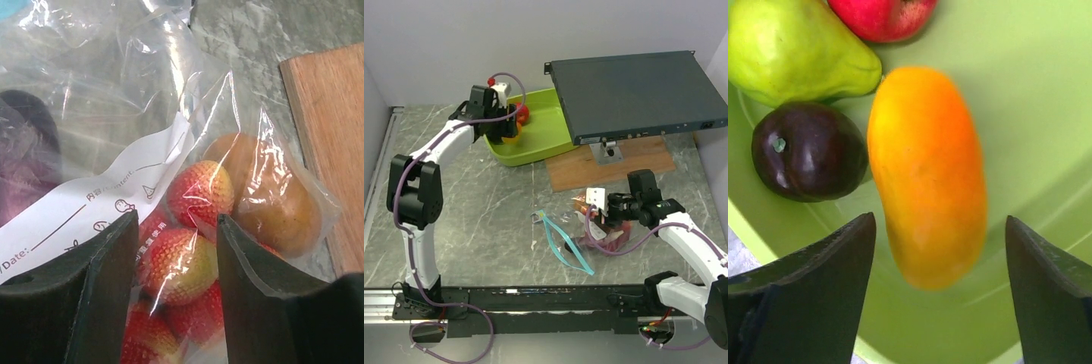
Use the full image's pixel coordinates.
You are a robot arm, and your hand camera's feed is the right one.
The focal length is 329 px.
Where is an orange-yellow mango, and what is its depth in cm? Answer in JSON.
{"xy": [924, 174], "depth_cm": 15.4}
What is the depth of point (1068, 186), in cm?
26.5
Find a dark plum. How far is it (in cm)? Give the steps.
Pixel: (808, 150)
Edges: (809, 102), (809, 202)
Span in the image = 202 - 102 = 100 px
True span ≈ 5.8 cm
Distance from the camera = focal length · true span / span in the image = 329 · 5.8 / 100 = 19.1 cm
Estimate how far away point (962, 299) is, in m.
0.24
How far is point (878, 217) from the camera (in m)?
0.24
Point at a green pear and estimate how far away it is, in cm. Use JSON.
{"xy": [796, 48], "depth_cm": 17.5}
